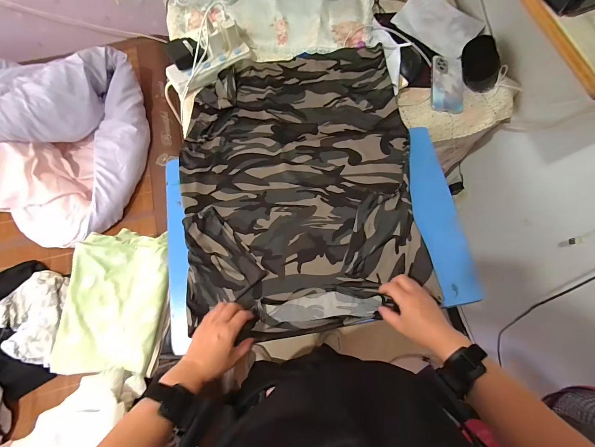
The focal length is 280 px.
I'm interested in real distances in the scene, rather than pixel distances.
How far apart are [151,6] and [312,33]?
775mm

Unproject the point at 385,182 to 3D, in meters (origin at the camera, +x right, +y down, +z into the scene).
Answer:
(0.189, -0.089, 0.607)

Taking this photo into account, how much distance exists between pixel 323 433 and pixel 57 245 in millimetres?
1040

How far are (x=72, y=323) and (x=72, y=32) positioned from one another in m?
1.113

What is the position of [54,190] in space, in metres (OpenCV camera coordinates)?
(-0.724, -0.099, 0.836)

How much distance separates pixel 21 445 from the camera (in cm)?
52.2

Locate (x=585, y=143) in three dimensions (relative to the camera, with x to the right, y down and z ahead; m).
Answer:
(0.632, -0.175, 0.615)

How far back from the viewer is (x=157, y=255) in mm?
714

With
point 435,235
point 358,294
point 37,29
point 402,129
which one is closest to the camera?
point 358,294

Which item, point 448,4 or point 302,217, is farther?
point 448,4

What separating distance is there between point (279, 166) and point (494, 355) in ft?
3.009

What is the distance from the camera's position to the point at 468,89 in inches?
28.53

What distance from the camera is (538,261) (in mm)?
772

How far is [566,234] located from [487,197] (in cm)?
25.5

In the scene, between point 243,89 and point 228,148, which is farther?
point 243,89

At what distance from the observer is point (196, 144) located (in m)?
0.634

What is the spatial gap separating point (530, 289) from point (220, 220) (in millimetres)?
882

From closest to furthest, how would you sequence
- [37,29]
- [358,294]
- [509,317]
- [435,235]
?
[358,294] → [435,235] → [509,317] → [37,29]

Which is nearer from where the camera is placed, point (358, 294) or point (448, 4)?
point (358, 294)

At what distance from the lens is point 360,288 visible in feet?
1.773

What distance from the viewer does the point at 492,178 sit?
2.879 feet

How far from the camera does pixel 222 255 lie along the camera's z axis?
55.1 cm

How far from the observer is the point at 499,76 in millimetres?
684
